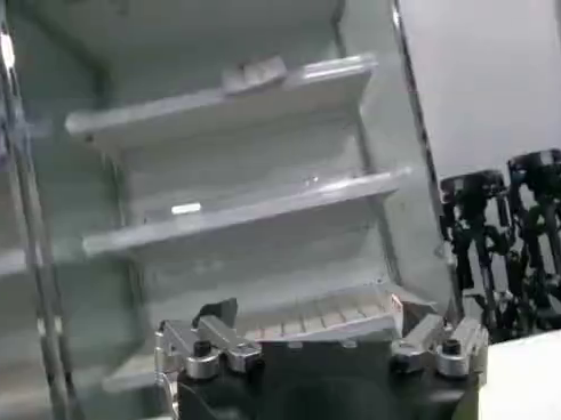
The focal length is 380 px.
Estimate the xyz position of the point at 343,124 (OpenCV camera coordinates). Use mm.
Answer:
(241, -325, 1439)

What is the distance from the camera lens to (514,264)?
3.353 ft

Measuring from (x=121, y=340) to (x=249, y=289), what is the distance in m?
0.45

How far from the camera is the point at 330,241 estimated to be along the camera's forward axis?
1.40m

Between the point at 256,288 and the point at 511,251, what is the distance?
837 mm

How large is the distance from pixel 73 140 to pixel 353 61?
858mm

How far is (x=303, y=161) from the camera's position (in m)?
1.43

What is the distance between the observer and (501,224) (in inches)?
41.93

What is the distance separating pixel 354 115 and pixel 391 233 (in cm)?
47.4

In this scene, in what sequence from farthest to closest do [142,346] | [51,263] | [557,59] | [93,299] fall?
1. [557,59]
2. [142,346]
3. [93,299]
4. [51,263]

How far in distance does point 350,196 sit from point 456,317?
41.3 centimetres

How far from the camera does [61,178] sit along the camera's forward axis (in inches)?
40.44

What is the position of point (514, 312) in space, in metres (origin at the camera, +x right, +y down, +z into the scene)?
(0.670, 0.292, 1.046)

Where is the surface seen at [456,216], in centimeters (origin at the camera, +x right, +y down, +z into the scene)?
(59.4, 2.1, 124.9)

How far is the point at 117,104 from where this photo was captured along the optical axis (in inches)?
56.87

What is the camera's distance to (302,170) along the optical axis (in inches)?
56.36

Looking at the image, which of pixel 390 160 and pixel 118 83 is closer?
pixel 390 160

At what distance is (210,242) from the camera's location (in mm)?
1390

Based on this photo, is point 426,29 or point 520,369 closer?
point 520,369

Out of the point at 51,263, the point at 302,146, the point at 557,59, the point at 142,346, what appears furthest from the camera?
the point at 557,59

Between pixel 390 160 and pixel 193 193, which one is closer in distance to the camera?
pixel 390 160

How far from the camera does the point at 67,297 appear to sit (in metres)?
0.95

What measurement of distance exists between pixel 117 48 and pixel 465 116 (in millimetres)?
1421
